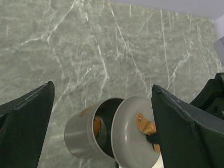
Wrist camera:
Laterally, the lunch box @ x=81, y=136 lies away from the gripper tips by 0.045 metres left.
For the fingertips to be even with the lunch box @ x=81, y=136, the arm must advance 0.042 metres.
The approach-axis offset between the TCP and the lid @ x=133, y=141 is 0.006 metres.
